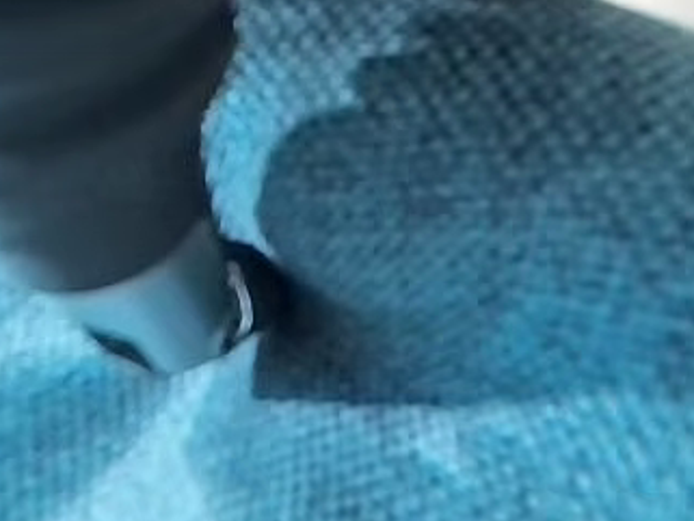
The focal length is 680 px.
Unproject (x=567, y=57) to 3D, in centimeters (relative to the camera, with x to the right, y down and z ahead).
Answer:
(2.8, -2.5, 8.3)

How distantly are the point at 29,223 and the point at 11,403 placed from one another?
0.152 ft

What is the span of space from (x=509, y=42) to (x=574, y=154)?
0.055 feet

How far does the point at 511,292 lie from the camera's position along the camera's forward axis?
0.276ft

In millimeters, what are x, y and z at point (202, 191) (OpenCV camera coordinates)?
(-16, -8, 78)

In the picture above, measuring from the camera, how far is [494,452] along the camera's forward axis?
85 mm

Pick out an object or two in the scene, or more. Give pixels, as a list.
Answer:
- fabric [580,375]

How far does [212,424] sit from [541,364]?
0.154 feet

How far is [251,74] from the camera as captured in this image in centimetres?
9.4

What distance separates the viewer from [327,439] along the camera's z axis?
0.307 feet

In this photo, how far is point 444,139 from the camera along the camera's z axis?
0.086 metres

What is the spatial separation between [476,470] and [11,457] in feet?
0.220

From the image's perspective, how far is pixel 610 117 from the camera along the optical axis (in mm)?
80

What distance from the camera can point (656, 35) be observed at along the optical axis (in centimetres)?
8.2

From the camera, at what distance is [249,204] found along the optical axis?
3.81 inches
